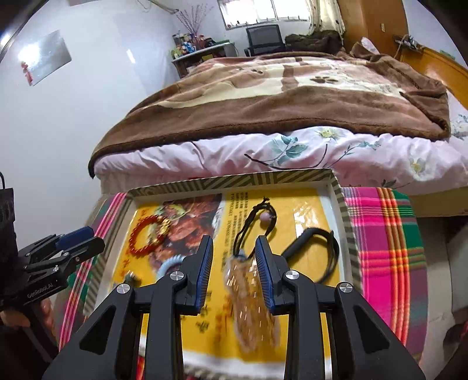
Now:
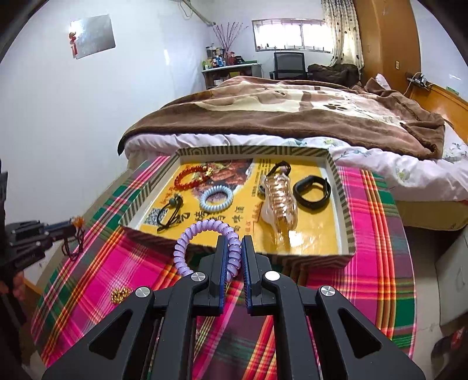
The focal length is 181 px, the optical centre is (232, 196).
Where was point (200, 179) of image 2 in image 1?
[155, 241]
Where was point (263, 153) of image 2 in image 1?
[236, 185]
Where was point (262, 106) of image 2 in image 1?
[237, 92]
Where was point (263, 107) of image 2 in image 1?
[239, 93]
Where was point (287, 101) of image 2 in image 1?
[266, 81]
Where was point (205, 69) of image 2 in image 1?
[175, 58]
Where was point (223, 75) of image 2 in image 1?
[195, 61]
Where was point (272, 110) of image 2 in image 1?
[250, 95]
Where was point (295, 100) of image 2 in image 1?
[276, 78]
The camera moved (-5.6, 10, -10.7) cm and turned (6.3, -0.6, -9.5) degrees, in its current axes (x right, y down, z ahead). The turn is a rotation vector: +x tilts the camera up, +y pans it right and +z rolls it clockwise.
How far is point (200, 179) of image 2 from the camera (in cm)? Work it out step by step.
Same point in image 1: (155, 241)
Lens distortion: too large to triangulate
Depth by eye ≈ 33.0 cm
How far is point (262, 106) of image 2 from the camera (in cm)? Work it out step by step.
Same point in image 1: (237, 92)
Lens distortion: too large to triangulate
Depth by eye ≈ 80.2 cm
